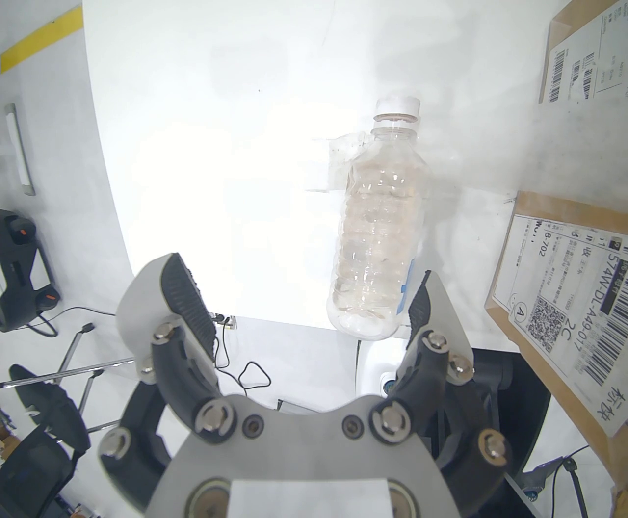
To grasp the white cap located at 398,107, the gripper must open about 0.7 inches.
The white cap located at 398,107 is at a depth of 5.7 inches.
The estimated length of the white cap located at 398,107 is 1.1 inches.
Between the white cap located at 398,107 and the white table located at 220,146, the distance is 6.6 inches.
